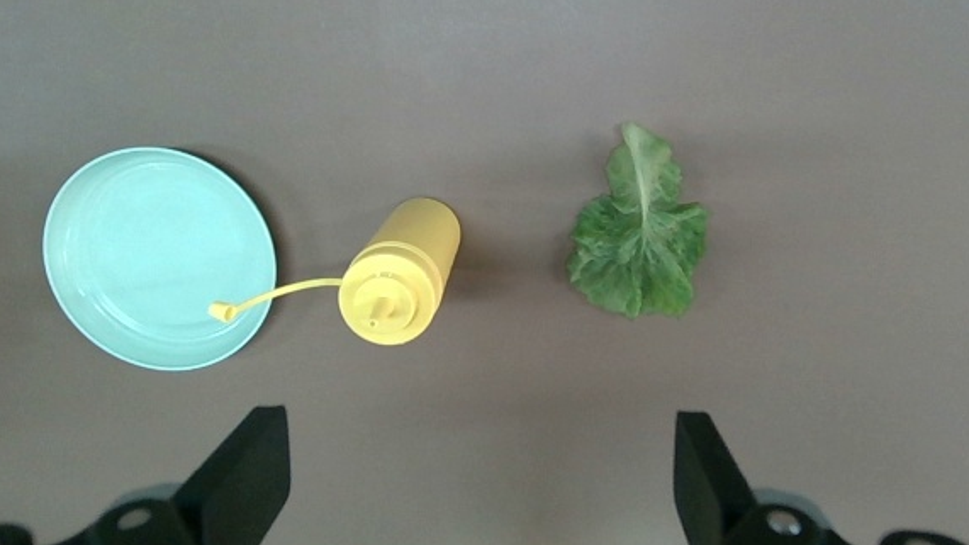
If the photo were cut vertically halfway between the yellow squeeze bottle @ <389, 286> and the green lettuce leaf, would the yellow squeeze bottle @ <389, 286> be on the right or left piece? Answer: left
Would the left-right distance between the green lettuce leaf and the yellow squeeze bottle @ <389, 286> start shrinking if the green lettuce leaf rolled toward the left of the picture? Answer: yes
